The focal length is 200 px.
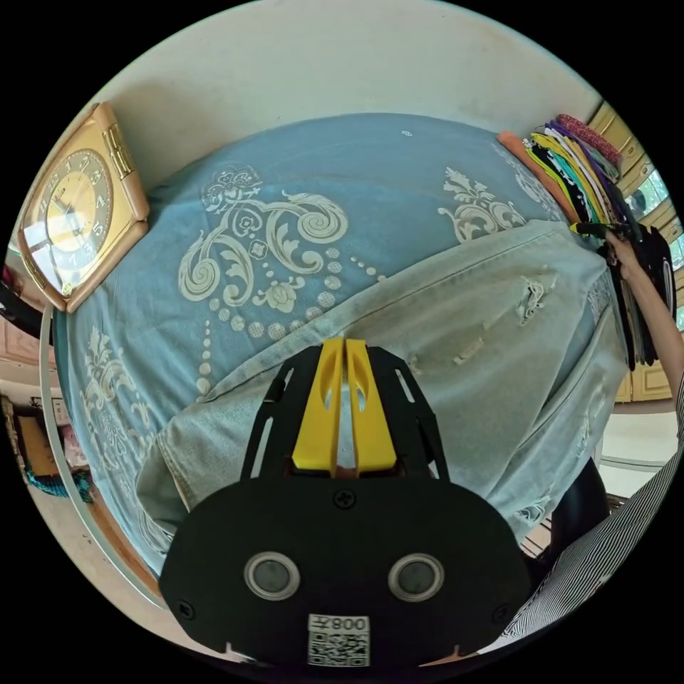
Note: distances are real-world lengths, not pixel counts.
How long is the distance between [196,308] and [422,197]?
296 millimetres

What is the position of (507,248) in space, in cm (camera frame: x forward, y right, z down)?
(19.8, 22.3, -13.5)

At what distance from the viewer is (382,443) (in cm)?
6.6

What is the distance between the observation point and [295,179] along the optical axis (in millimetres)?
195

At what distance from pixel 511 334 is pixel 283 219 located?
0.937 feet

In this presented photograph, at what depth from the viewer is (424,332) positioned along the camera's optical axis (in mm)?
181

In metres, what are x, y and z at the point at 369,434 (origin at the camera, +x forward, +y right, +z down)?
(0.070, 0.009, 0.032)

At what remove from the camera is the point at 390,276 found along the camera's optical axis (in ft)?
0.605

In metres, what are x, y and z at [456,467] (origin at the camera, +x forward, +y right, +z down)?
(0.151, 0.106, 0.113)

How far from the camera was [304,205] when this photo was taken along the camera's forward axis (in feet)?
0.626

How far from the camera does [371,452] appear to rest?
2.50 inches

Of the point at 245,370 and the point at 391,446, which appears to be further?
the point at 245,370

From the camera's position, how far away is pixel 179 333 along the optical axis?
0.167 meters

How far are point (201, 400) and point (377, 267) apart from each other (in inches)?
8.50

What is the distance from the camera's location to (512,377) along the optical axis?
169mm

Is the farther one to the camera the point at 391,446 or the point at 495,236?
the point at 495,236

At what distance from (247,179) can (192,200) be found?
88 mm

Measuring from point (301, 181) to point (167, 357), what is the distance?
0.841ft

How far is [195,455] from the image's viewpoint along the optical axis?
13.9 cm

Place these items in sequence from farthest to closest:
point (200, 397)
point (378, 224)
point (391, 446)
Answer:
point (378, 224)
point (200, 397)
point (391, 446)

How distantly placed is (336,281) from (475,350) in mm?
155

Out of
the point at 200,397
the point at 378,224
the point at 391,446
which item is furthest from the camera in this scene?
the point at 378,224
